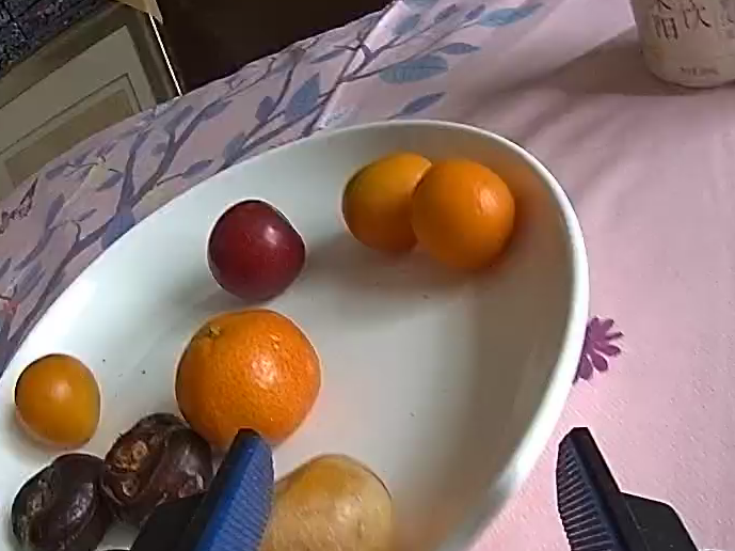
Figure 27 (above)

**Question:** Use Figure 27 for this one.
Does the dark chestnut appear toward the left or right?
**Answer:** left

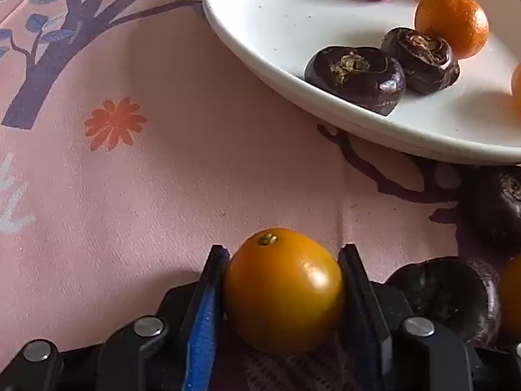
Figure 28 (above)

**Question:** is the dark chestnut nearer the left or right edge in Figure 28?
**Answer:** right

